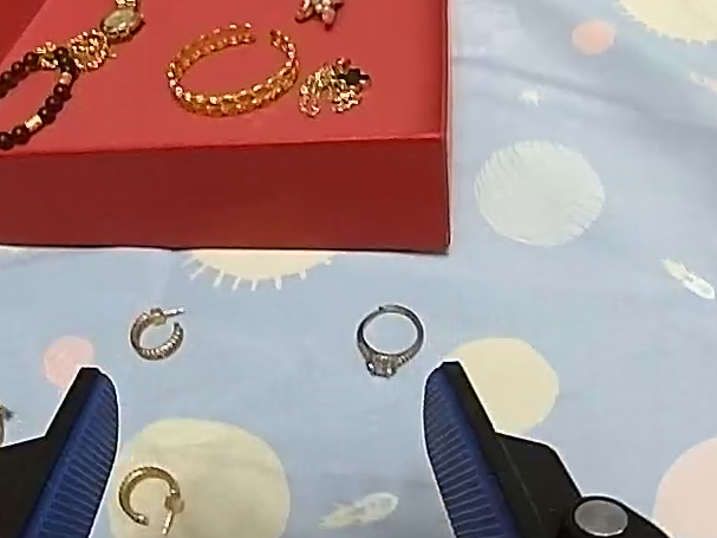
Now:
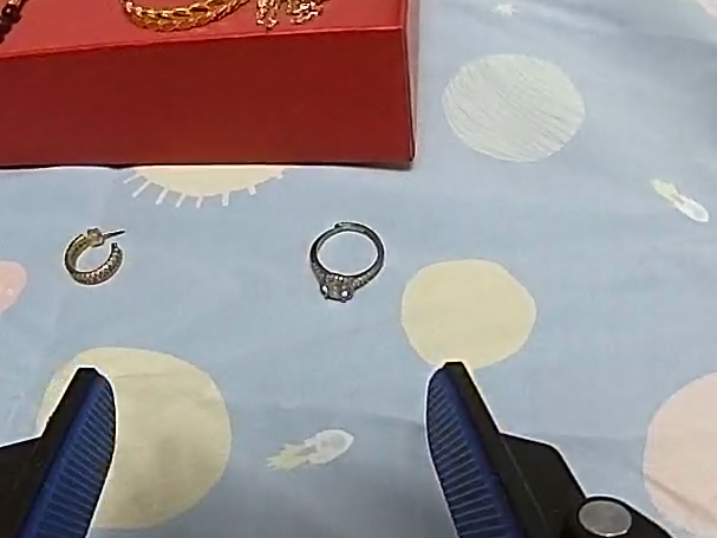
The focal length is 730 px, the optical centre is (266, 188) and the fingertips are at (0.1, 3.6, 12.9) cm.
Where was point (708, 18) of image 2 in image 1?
out of view
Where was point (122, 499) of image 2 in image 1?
out of view
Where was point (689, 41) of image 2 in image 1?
[700, 127]
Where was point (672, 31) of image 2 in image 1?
[685, 116]
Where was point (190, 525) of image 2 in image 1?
out of view
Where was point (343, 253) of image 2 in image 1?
[386, 333]
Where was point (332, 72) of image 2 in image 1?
[373, 166]
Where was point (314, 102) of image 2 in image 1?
[360, 198]
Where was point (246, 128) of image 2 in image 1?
[294, 215]
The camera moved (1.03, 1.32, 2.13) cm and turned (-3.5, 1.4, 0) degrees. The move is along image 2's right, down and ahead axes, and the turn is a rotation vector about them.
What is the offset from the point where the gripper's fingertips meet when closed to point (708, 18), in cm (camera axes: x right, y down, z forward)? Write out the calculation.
Match in image 1: out of view, so can't triangulate
Estimated depth ≈ 22.0 cm
Right of the camera ≈ 15.7 cm
Down from the camera ≈ -6.0 cm
From the fingertips = (right, down, depth) - fingertips = (15.7, -6.0, 22.0) - (0.1, 3.6, 12.9) = (15.6, -9.6, 9.1) cm
Is that point where the fingertips would close? no
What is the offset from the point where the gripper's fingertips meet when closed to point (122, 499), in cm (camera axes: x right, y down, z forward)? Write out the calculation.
Match in image 1: out of view, so can't triangulate
Estimated depth ≈ 16.3 cm
Right of the camera ≈ -3.5 cm
Down from the camera ≈ 7.5 cm
From the fingertips = (right, down, depth) - fingertips = (-3.5, 7.5, 16.3) - (0.1, 3.6, 12.9) = (-3.6, 3.9, 3.4) cm
Is that point where the fingertips would close? no
